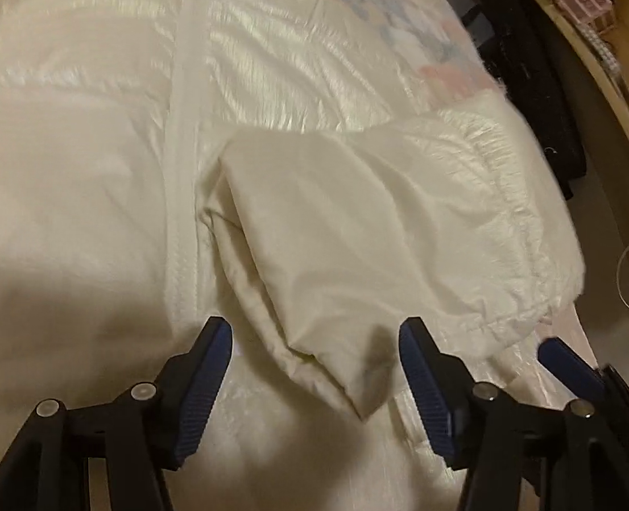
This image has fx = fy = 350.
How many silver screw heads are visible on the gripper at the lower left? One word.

Two

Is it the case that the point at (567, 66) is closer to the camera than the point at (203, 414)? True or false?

false

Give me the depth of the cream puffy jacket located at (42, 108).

0.122 meters

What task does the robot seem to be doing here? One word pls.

Folding

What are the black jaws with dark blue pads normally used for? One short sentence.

They're used to grip and hold things.

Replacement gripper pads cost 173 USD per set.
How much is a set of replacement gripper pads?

173 USD per set

